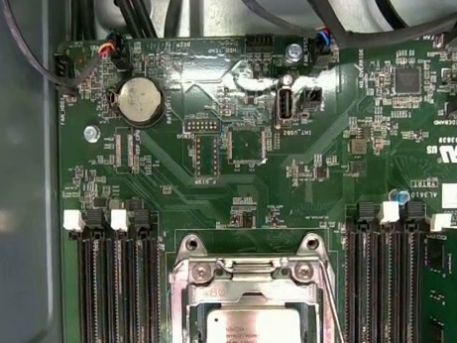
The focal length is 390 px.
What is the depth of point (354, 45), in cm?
16.8
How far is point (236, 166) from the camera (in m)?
0.182
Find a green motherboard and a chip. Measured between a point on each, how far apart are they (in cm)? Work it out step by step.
Green motherboard: pixel (366, 181), depth ≈ 18.0 cm
Chip: pixel (407, 82), depth ≈ 17.8 cm
Offset in the image plane ≈ 4.9 cm
Depth offset = 18.0 − 17.8 = 0.2 cm
Total distance = √(offset in the image plane² + depth offset²) = √(4.9² + 0.2²) = 4.9 cm
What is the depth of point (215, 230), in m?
0.183
